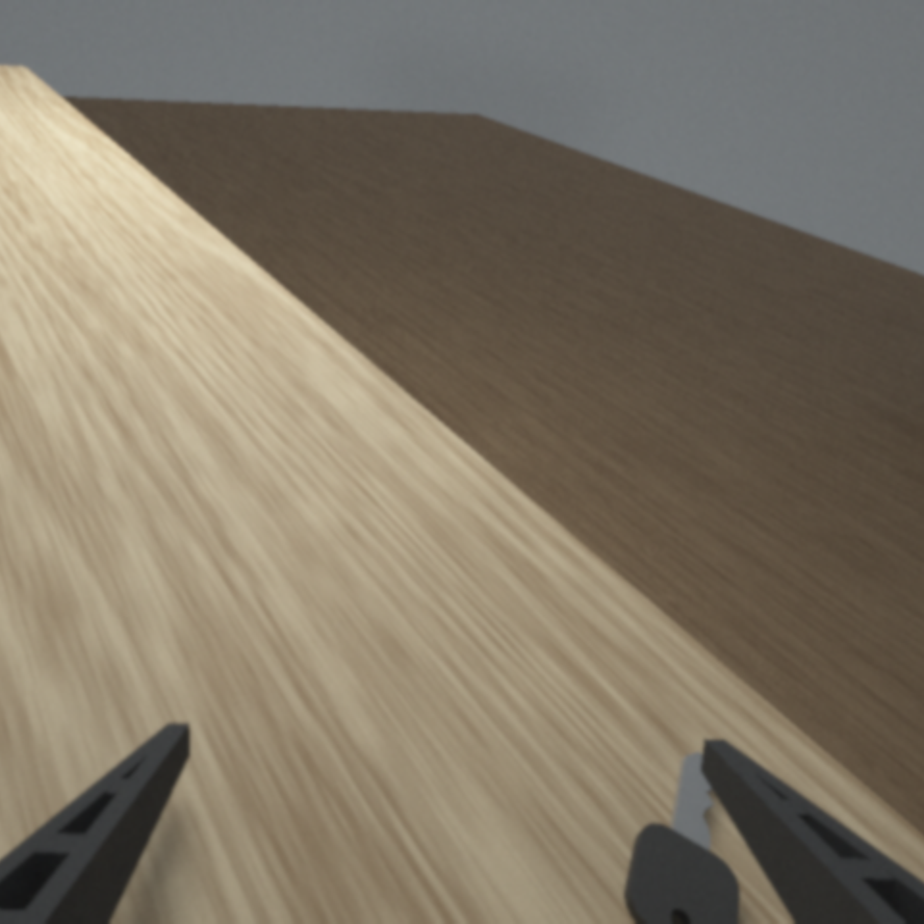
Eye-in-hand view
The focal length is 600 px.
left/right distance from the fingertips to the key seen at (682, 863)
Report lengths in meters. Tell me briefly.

Something like 0.05 m to the right.

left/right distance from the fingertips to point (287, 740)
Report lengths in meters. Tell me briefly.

Something like 0.03 m to the left.

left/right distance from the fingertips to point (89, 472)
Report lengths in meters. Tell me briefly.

Something like 0.11 m to the left.

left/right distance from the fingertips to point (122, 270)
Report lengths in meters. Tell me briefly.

Something like 0.15 m to the left.

